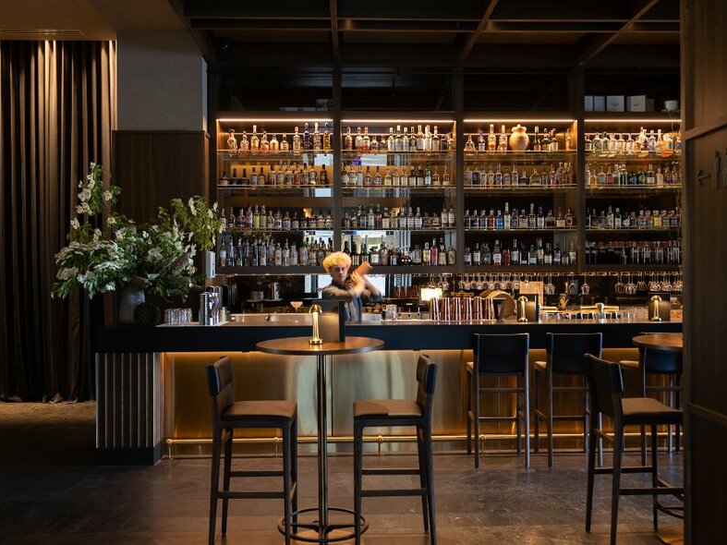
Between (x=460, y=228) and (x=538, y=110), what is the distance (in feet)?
4.96

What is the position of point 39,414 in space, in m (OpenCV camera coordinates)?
(-3.30, 1.44, 7.74)

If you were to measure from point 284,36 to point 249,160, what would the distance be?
1310mm

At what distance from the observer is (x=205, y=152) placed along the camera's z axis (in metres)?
7.33

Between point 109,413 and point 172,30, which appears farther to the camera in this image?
point 172,30

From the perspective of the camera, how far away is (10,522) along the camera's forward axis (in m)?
4.39

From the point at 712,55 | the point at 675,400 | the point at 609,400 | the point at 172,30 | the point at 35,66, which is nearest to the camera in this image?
the point at 712,55

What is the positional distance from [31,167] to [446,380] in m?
5.30

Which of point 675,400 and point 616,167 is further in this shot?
point 616,167

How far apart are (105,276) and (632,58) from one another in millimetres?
5639

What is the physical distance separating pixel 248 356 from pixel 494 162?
370 cm

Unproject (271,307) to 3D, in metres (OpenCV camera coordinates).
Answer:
(-1.00, 0.37, 8.17)

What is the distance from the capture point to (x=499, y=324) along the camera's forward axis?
5813mm

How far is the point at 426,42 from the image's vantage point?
7.77 meters

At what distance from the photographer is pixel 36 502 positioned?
15.6 ft

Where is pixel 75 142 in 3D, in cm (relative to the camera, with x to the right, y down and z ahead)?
(-315, -142, 831)

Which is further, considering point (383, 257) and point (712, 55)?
point (383, 257)

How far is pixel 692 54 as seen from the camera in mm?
3101

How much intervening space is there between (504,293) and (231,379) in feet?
9.50

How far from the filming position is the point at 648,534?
4.06 meters

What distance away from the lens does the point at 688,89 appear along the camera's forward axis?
3116 mm

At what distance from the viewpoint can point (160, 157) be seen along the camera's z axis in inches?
284

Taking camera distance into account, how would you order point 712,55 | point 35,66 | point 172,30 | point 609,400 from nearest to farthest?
1. point 712,55
2. point 609,400
3. point 172,30
4. point 35,66
